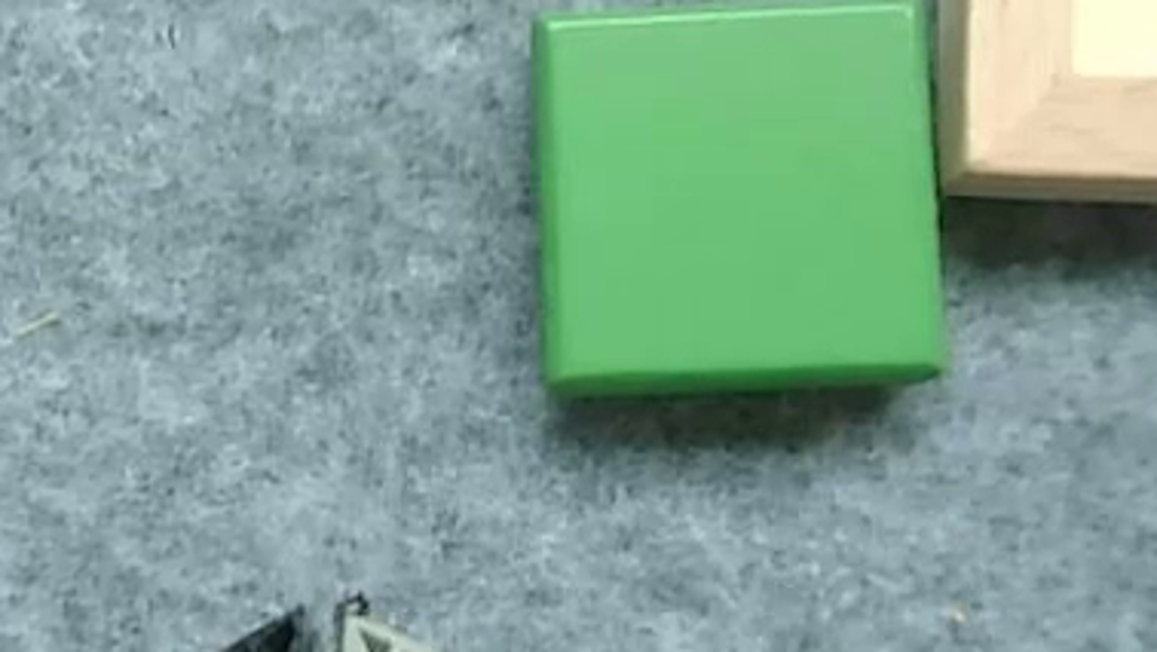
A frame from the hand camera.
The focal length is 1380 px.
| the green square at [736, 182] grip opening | 3.5 centimeters |
